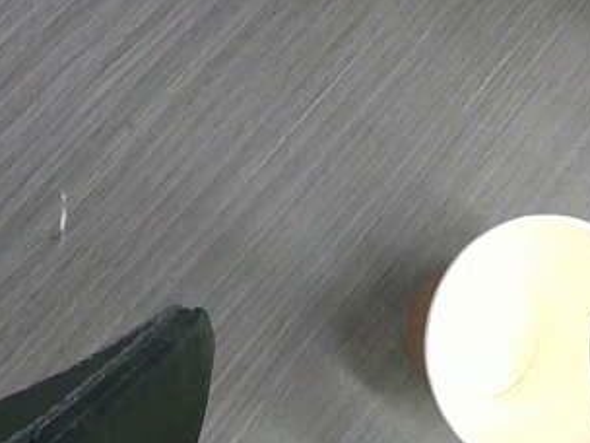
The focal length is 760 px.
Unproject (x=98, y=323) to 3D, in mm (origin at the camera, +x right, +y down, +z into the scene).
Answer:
(-78, 41, 324)

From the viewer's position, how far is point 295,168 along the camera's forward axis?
1.107ft

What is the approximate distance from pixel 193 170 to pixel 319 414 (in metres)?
0.117

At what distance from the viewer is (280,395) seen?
1.074 ft

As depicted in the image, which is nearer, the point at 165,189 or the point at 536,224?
the point at 536,224

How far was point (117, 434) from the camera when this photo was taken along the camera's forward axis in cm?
10.5

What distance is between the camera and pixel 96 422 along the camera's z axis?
0.324 ft

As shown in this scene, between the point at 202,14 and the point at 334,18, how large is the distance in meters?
0.057

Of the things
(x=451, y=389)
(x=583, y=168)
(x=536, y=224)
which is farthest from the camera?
(x=583, y=168)

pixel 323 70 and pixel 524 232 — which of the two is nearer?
pixel 524 232

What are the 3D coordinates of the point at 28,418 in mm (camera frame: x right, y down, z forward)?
(-31, 23, 95)

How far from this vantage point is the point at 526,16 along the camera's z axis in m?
0.354

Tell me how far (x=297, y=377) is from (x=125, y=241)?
0.299 feet

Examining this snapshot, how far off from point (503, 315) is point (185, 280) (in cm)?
13.9

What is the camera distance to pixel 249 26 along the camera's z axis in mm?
342

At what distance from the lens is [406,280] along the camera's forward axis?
1.105ft

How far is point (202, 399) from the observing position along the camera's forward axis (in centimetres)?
14.8

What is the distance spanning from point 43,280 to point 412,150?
0.537ft

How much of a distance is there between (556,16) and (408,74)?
8.1 cm

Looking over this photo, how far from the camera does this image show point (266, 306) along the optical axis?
33.1 centimetres

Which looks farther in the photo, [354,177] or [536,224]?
[354,177]

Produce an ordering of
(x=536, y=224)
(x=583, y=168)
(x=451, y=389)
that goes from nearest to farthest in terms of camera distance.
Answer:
(x=536, y=224) → (x=451, y=389) → (x=583, y=168)

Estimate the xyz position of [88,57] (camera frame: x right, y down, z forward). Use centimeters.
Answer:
(-8.4, -6.8, 33.4)
